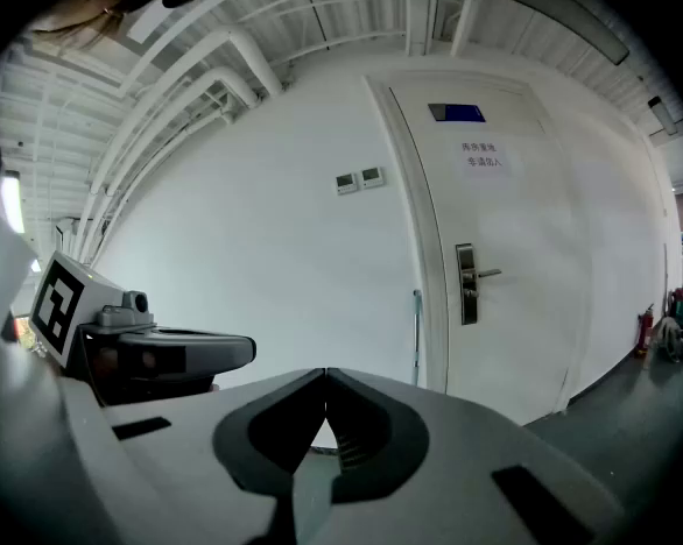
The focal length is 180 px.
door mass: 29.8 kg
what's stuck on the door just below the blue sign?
a paper notice with printed characters
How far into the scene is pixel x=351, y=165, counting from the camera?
28.6 inches.
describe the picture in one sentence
A wide-angle view over a grey and black gripper shows a white wall with a closed white door, two small wall panels, and white pipes along the ceiling.
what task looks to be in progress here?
No clear task is visible; the gripper is just facing a wall and a closed door.
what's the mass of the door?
The door's mass is 29.8 kg.
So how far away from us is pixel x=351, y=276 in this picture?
29.3 inches.
